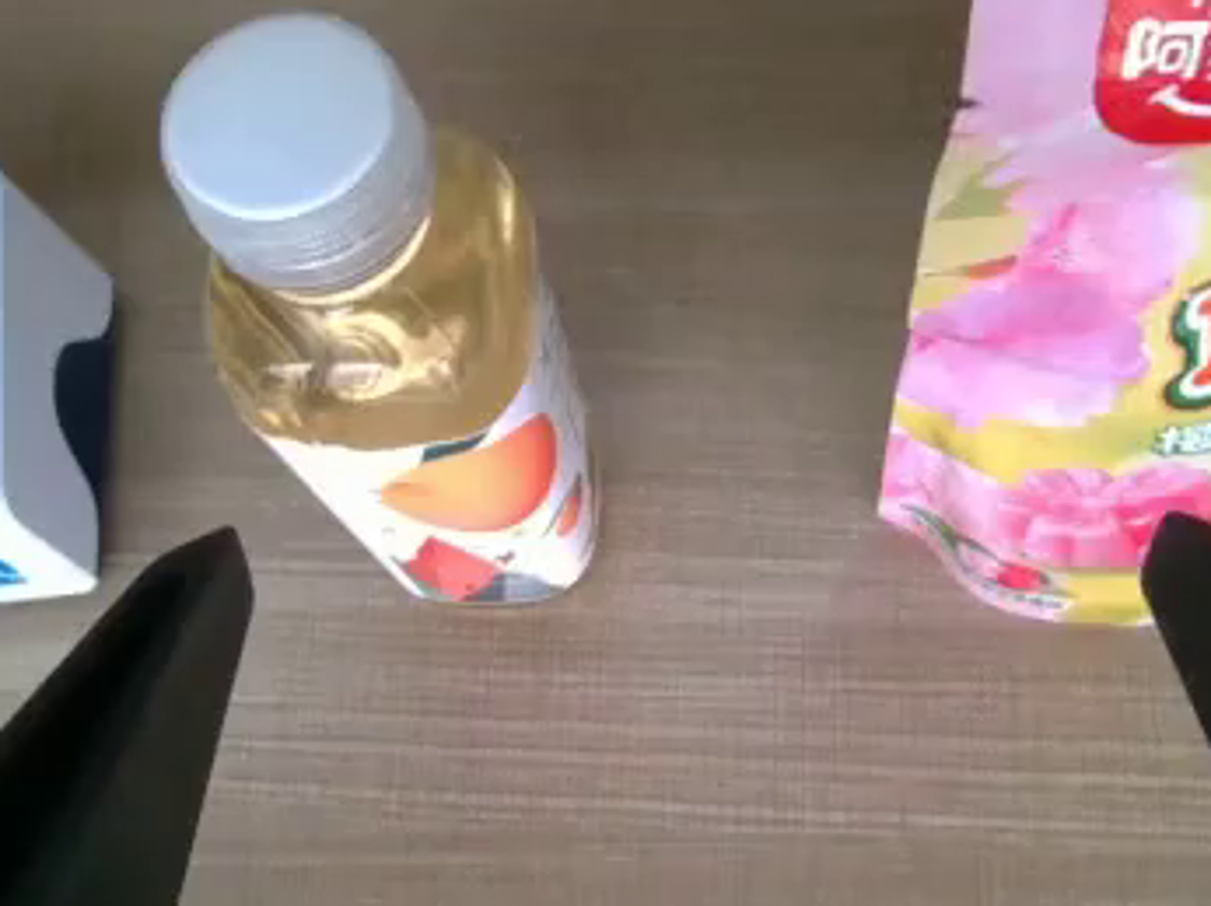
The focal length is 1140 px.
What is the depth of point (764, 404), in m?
0.377
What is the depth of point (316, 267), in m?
0.189
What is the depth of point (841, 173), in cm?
40.5
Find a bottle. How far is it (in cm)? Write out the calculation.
Position in the image: (383, 320)
Edges: (218, 359), (535, 271)
Span in the image = √((535 - 218)² + (359 - 271)²) = 329 px
Physical span ≈ 6.3 cm
Distance = focal length × physical span / span in the image = 1140 × 6.3 / 329 = 21.8 cm
